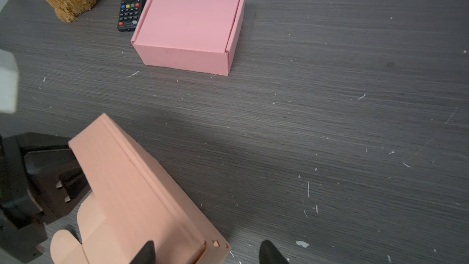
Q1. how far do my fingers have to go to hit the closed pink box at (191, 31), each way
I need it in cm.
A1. 2 to the left, 11 up, 24 forward

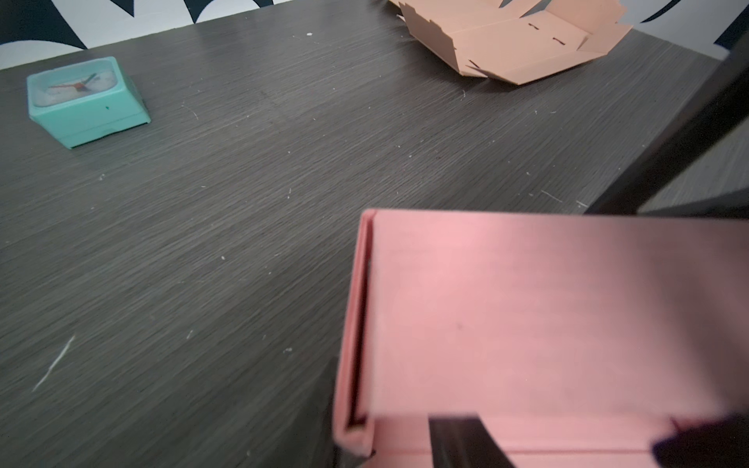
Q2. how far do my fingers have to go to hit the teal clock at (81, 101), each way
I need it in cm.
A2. 22 to the left, 8 up, 15 forward

